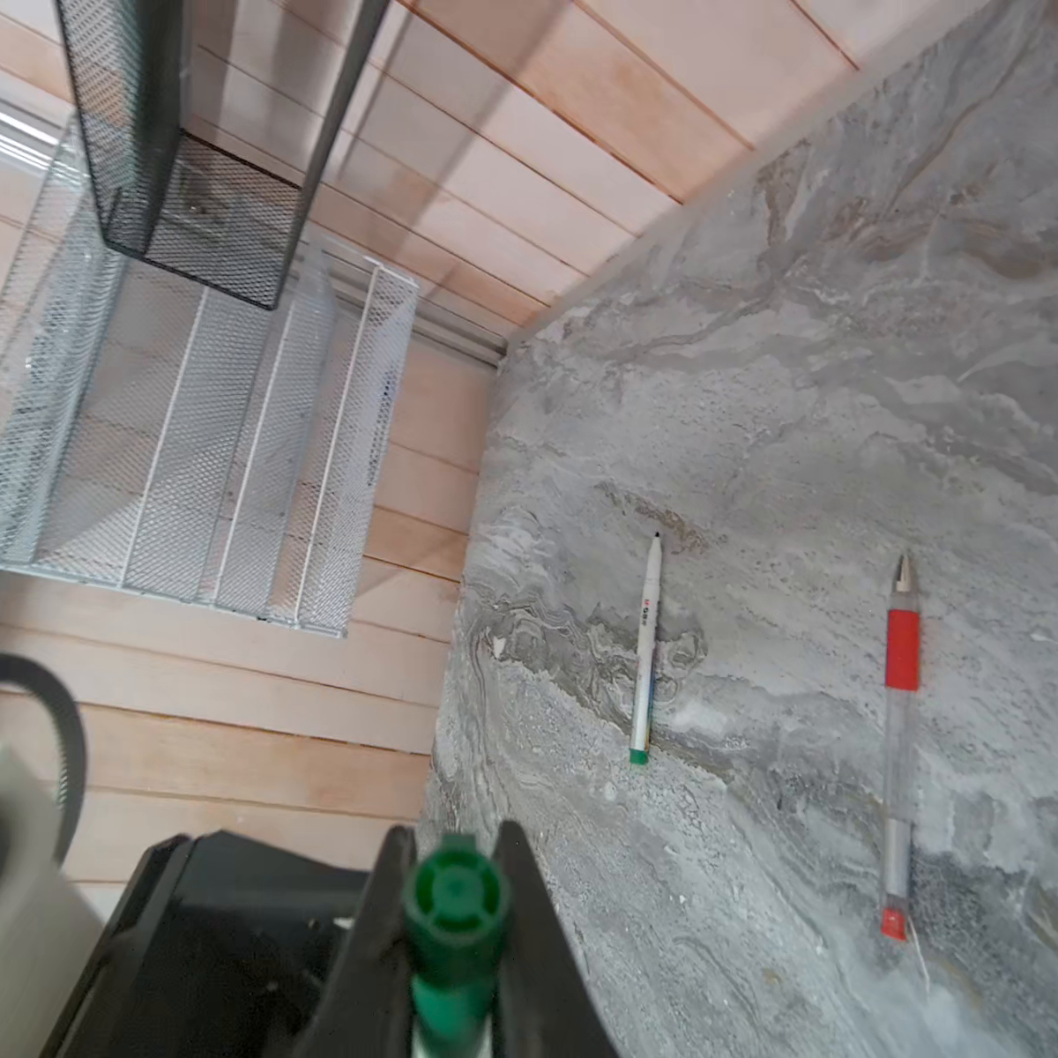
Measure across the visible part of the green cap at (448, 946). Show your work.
True span ≈ 1.1 cm
Edges: (409, 946), (502, 946)
Span in pixels = 502 − 409 = 93 px
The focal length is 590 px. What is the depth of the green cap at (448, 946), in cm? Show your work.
Depth = focal length × true span ÷ span in pixels = 590 × 1.1 ÷ 93 = 7.0 cm
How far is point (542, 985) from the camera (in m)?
0.062
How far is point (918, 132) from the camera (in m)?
0.289
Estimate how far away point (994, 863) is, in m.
0.200
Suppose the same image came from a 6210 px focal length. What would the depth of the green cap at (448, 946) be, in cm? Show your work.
Depth = focal length × true span ÷ span in pixels = 6210 × 1.1 ÷ 93 = 73.5 cm
